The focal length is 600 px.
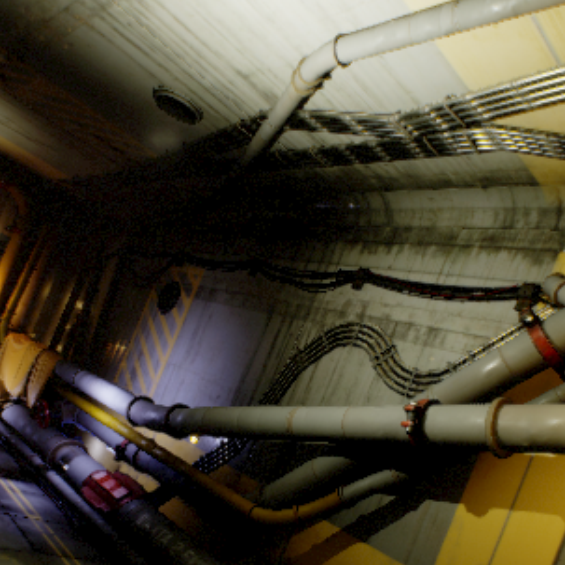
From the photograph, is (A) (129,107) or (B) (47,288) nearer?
(A) (129,107)

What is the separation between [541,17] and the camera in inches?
224

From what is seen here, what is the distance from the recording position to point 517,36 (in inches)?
236

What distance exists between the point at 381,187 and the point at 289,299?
2639 millimetres

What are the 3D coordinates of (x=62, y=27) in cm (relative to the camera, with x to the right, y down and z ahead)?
(-318, -353, 956)

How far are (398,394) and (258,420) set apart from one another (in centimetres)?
209

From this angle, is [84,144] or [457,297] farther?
[84,144]

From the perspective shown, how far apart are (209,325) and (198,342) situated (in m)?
0.45

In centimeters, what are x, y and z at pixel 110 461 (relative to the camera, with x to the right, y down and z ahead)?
(-402, 424, 1338)

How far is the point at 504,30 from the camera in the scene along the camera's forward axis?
5.99 m

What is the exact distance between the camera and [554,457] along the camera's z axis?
662 cm

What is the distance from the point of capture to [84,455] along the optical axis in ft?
40.3

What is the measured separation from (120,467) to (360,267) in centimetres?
722

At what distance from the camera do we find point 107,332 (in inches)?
640

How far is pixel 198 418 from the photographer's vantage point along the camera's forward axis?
9640mm

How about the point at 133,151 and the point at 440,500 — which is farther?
the point at 133,151

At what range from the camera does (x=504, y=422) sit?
5.97 m

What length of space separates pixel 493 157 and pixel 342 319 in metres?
3.47

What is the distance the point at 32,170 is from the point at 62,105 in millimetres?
7144

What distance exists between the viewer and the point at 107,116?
40.0ft

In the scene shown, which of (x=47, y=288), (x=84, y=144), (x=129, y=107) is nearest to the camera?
(x=129, y=107)

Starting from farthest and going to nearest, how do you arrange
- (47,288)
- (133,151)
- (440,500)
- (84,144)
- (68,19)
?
1. (47,288)
2. (84,144)
3. (133,151)
4. (68,19)
5. (440,500)

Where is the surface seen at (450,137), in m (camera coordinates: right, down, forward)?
(2.03, -1.65, 7.70)
